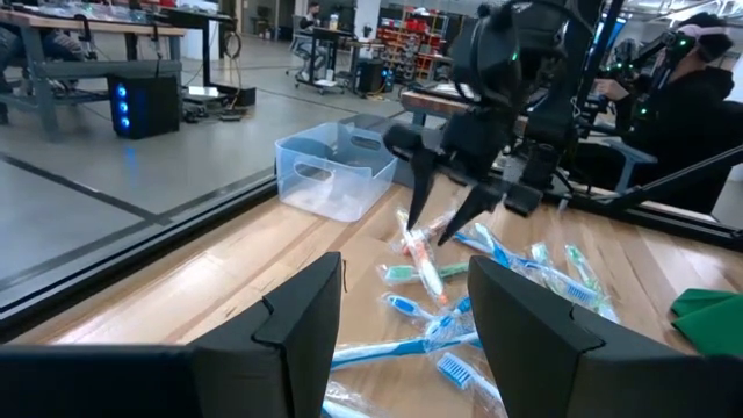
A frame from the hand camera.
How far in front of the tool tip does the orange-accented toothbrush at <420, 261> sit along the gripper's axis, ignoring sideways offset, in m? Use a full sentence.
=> The axial distance from the jaws to the orange-accented toothbrush at <420, 261> is 0.290 m.
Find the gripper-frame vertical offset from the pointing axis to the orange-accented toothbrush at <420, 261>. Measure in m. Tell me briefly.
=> Move the gripper 0.145 m down.
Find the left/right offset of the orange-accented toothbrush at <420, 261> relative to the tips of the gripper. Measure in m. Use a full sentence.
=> I need to move sideways to line up with the orange-accented toothbrush at <420, 261>, and the move is 0.043 m to the right.
